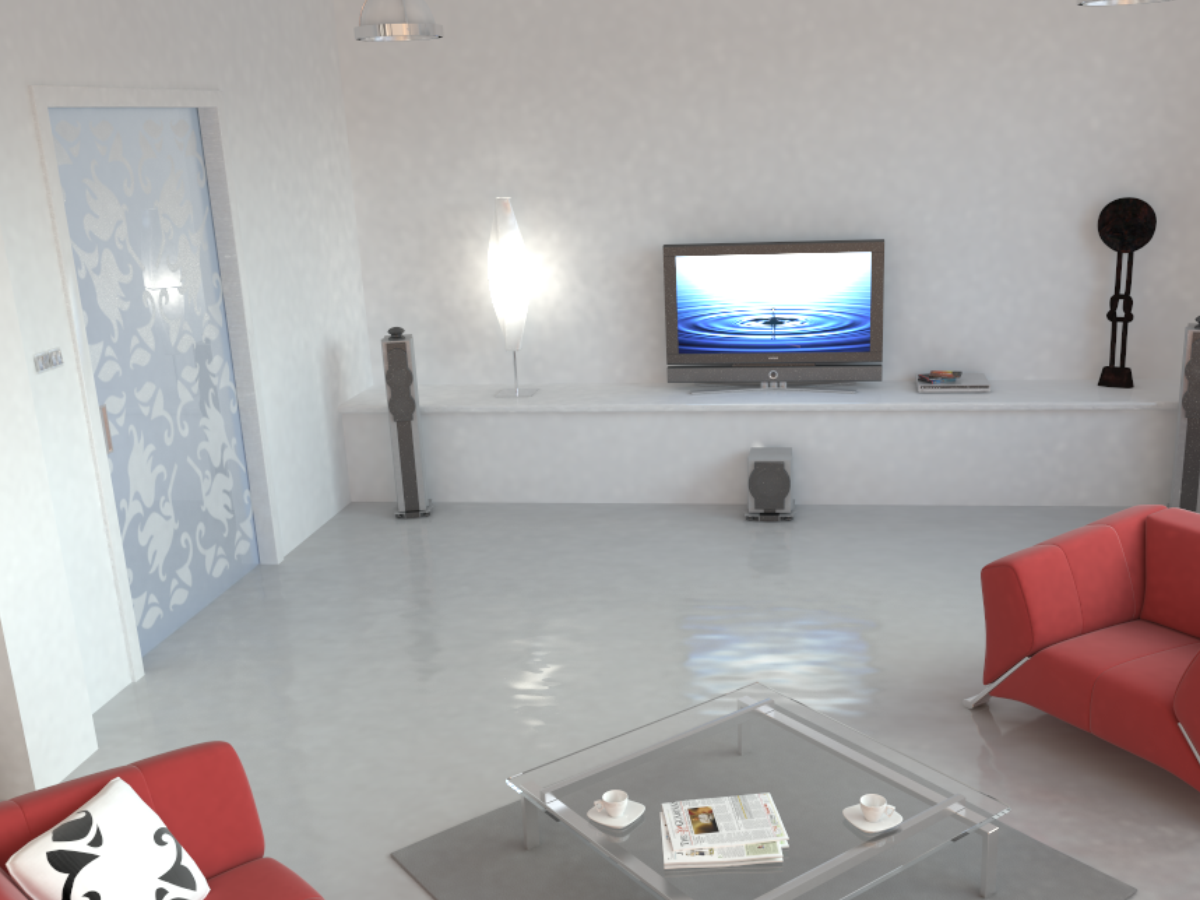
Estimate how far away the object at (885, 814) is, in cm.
371.8
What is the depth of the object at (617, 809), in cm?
379.6
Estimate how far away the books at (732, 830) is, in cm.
368.8
